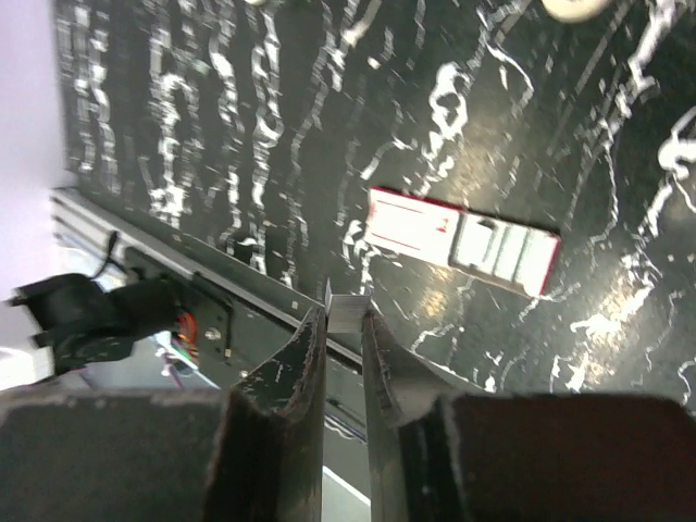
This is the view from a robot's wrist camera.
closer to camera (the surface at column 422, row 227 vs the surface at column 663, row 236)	the surface at column 663, row 236
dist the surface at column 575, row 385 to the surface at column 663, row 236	103 mm
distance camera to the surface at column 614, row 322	244 mm
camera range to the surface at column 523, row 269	261 mm
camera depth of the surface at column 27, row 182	606 mm
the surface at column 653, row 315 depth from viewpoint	232 mm
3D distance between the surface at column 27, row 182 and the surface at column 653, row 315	749 mm
